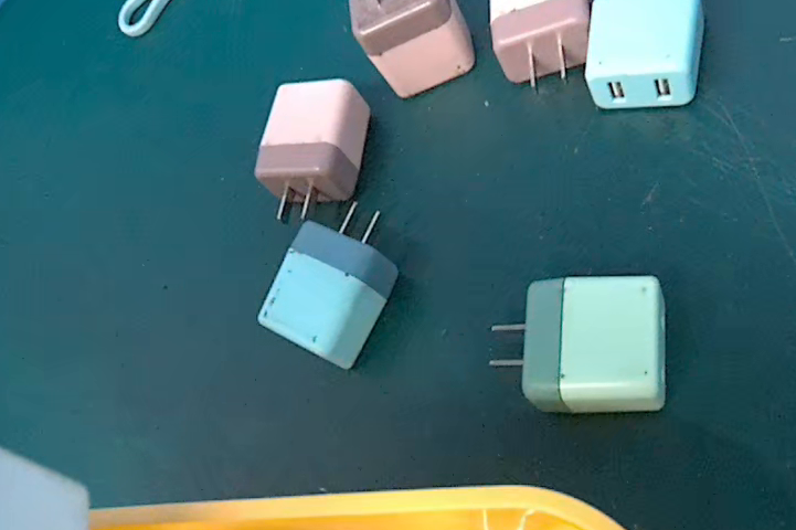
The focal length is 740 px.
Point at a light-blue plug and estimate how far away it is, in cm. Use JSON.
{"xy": [648, 1], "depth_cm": 28.5}
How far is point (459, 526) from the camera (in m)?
0.222
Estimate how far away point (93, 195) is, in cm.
40.6
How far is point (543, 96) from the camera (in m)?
0.322
